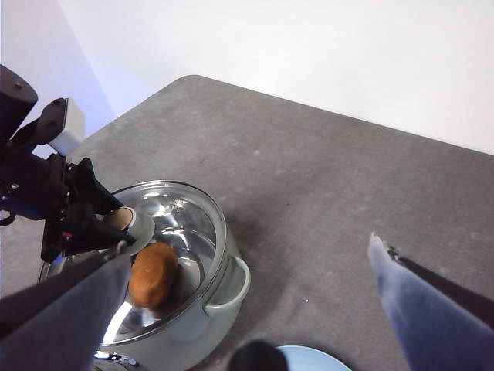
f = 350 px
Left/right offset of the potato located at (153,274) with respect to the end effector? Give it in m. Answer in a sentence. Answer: It comes to 0.127 metres to the left.
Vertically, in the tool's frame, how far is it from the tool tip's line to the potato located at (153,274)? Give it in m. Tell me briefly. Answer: 0.199 metres down in the tool frame.
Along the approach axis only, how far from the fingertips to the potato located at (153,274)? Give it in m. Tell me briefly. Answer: 0.263 metres from the fingertips.
